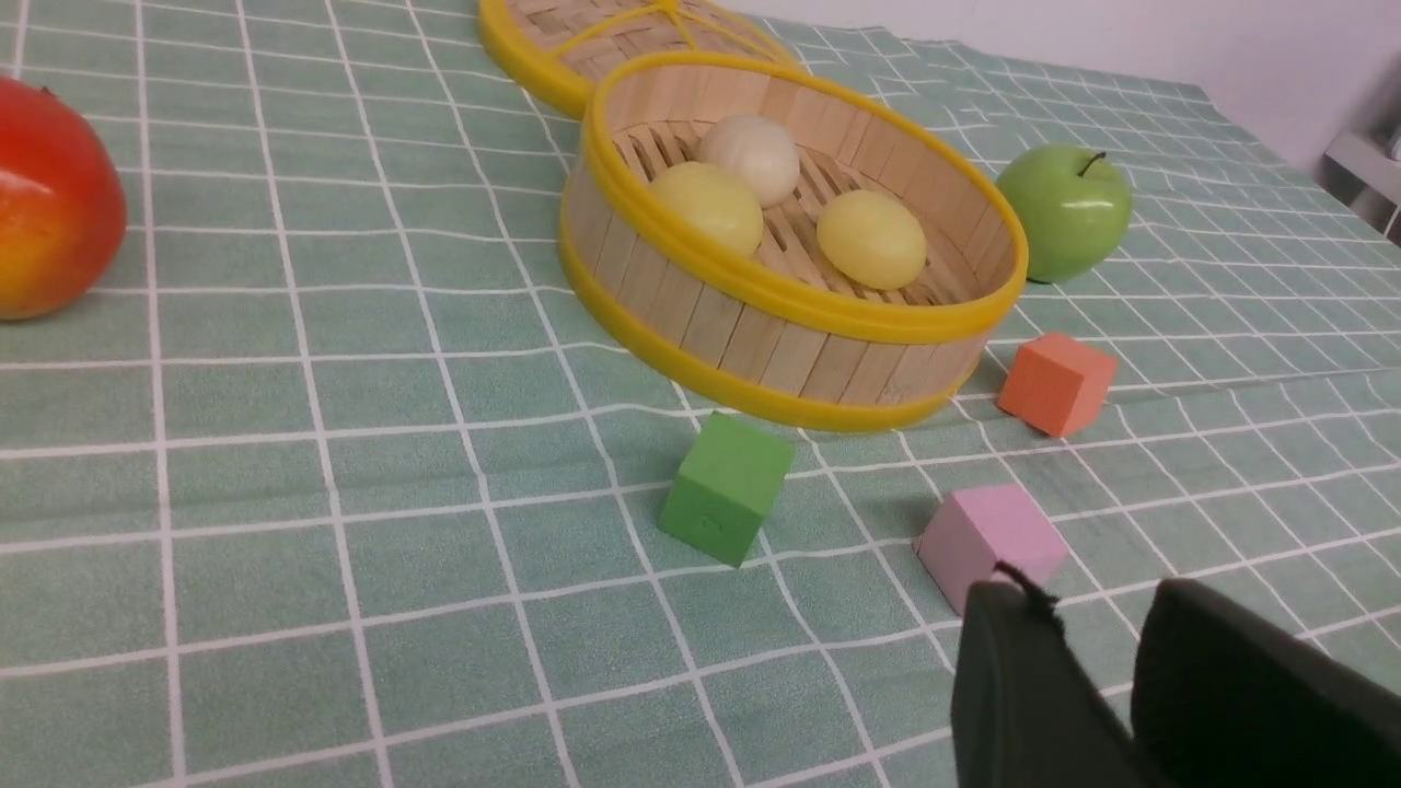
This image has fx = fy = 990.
To pick up the yellow bun seen at [868, 226], how wide is it across? Roughly is fine.
~54mm
How far is it from the yellow bun seen at [868, 226] over to the green apple seen at [1063, 187]? Roughly is fine.
~145mm
Is the steamer basket seen at [824, 354] nearer the camera than the yellow bun seen at [868, 226], or is it the reverse?
the steamer basket
